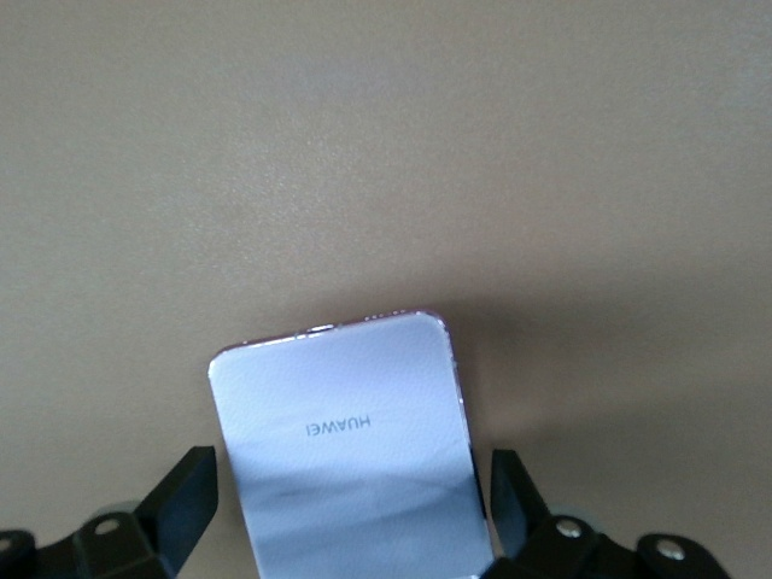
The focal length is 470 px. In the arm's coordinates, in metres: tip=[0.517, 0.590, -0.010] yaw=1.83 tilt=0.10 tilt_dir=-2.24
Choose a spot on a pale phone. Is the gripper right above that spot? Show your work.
Pale phone: pixel (350, 440)
Going straight down, the gripper lands at: (358, 461)
Error right in the image ≈ 0.002 m
Error up in the image ≈ 0.019 m
Image right, in the arm's axes = (cos(yaw), sin(yaw)) = (cos(1.83), sin(1.83)) = (-0.256, 0.967)
Image up, in the arm's axes = (-sin(yaw), cos(yaw)) = (-0.967, -0.256)
Move = error right × image right + error up × image up = 0.002 × (-0.256, 0.967) + 0.019 × (-0.967, -0.256) = (-0.019, -0.003) m
New position = tip + move = (0.517, 0.590) + (-0.019, -0.003) = (0.498, 0.587) m
Length of the move = √((-0.019)² + (-0.003)²) = 0.019 m
Lined up (within 0.02 m)? 0.019 < 0.02, so yes
